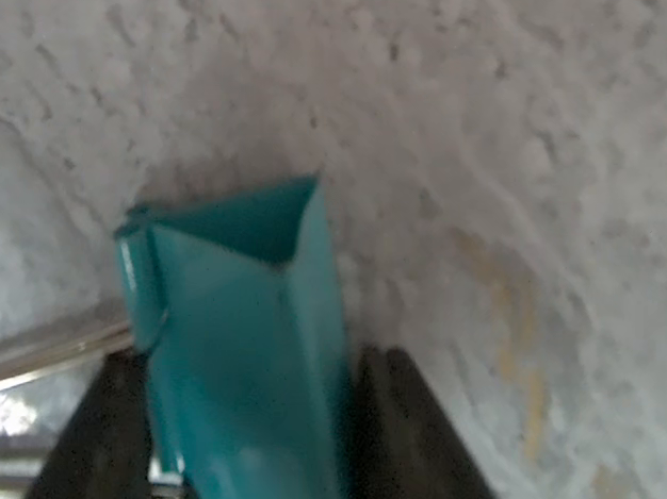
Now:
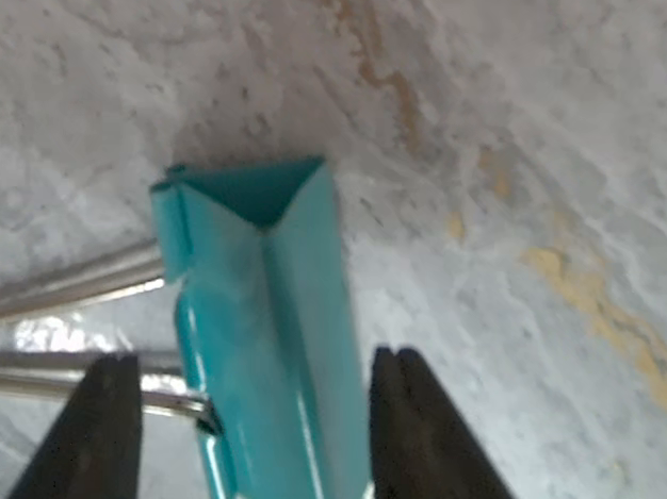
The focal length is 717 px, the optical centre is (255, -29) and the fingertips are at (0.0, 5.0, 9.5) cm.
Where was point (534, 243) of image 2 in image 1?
out of view
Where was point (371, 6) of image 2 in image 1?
[531, 297]
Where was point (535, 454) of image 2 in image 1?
out of view
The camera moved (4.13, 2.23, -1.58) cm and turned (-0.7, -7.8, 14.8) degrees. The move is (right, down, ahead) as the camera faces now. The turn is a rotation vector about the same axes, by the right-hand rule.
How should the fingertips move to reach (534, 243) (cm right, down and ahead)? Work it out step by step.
Match in image 1: out of view, so can't triangulate
Depth by eye ≈ 10.8 cm
Right of the camera ≈ 4.2 cm
Down from the camera ≈ 3.8 cm
From the fingertips = (right, down, depth) − fingertips = (4.2, 3.8, 10.8) − (0.0, 5.0, 9.5) = (4.2, -1.2, 1.3) cm
Between the fingers? no
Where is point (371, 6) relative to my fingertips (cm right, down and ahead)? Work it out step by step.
Match in image 1: (531, 297)
Lens distortion: small
Without the rotation = (531, 297) rotated by (0.7, 7.8, -14.8) degrees = (728, 210)
Shift in x = 728 − 371 = 357 px
Pixels from centre = 728 − 255 = 473 px
Depth = (focal length × move right − pixels from centre × move ahead) ÷ shift = (717 × 4.13 − 473 × (-1.58)) ÷ 357 = (2961.21 − (-747.34)) ÷ 357 = 3708.55 ÷ 357 = 10.4 cm
Right of the camera = (x − centre x) × depth ÷ focal length = (371 − 255) × 10.4 ÷ 717 = 1.7 cm
Down from the camera = (y − centre y) × depth ÷ focal length = (6 − (-29)) × 10.4 ÷ 717 = 0.5 cm
From the fingertips = (right, down, depth) − fingertips = (1.7, 0.5, 10.4) − (0.0, 5.0, 9.5) = (1.7, -4.5, 0.9) cm
Between the fingers? no
